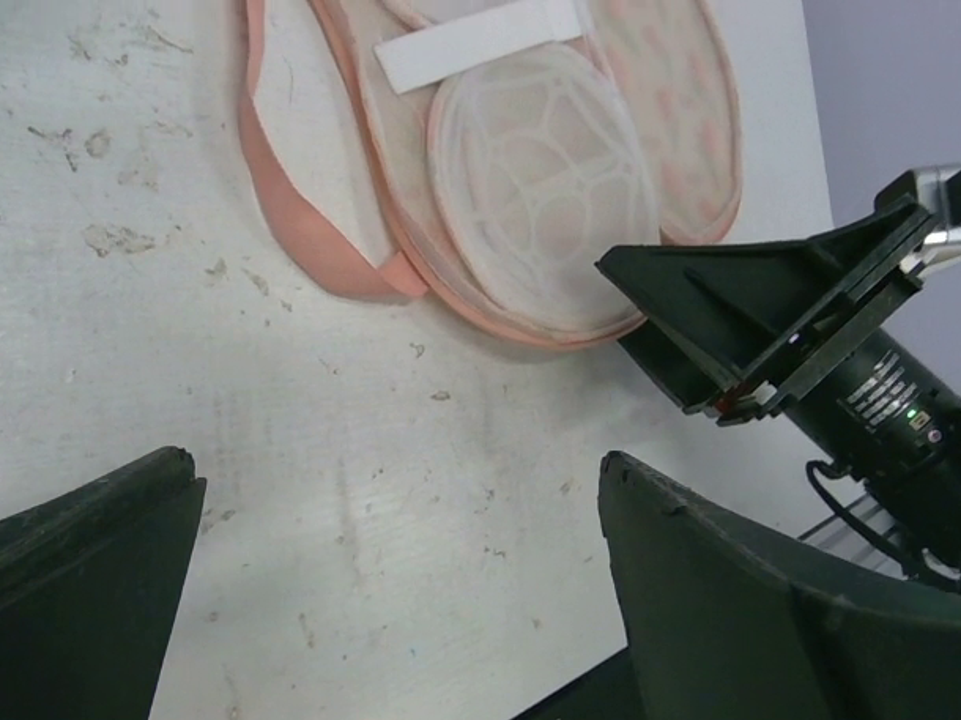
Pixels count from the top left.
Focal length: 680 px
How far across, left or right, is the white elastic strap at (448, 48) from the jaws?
Right by 16 millimeters
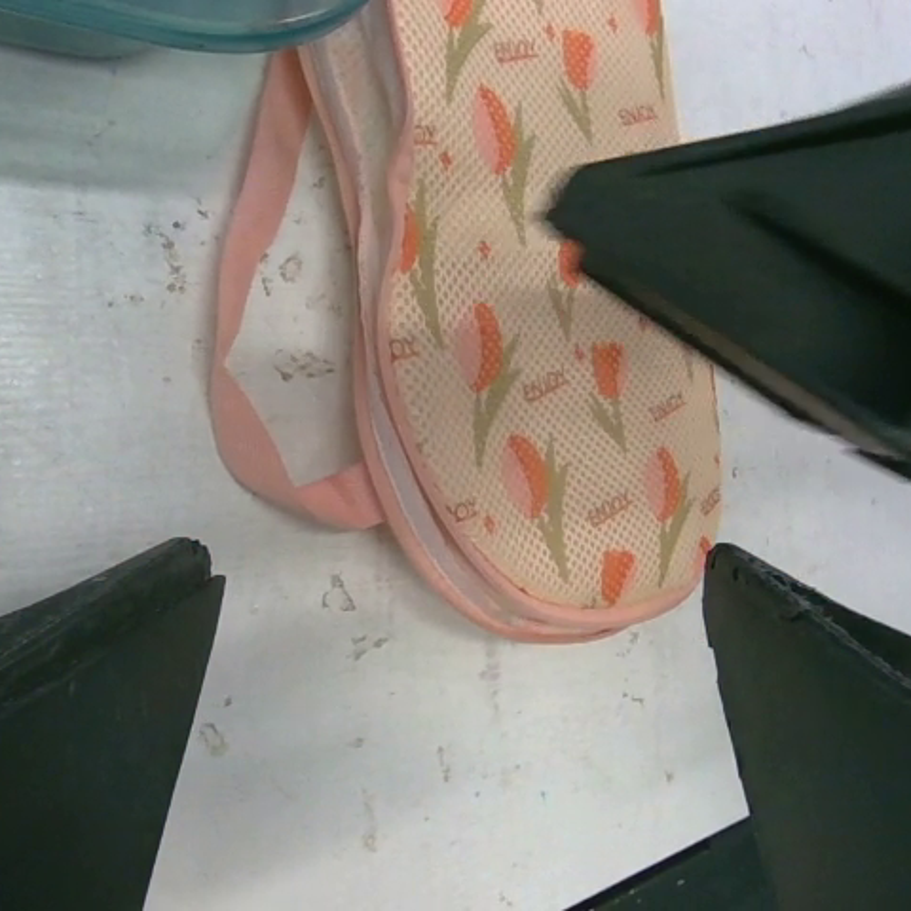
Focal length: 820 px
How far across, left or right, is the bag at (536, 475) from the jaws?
Right by 23 millimeters
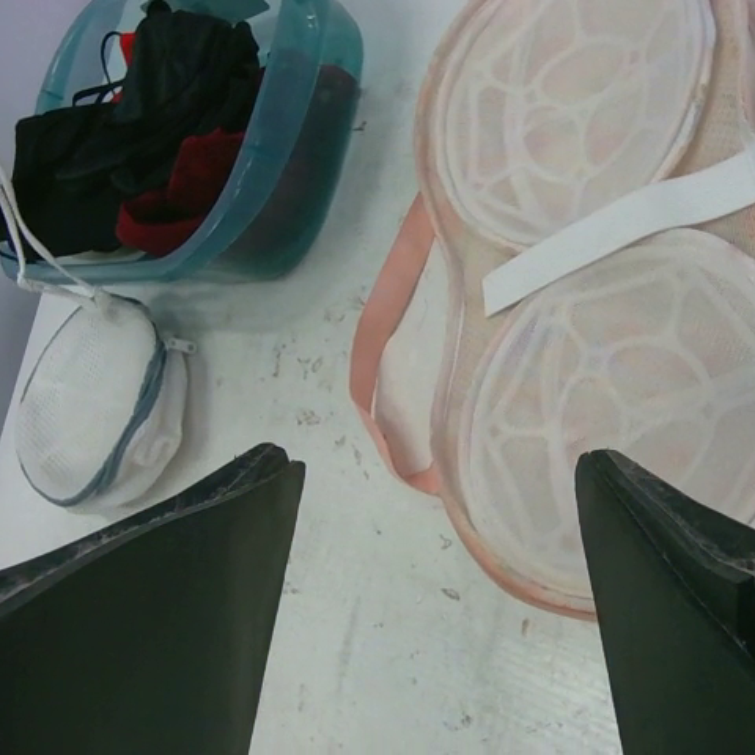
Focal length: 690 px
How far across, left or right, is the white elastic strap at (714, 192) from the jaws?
Right by 108 millimeters
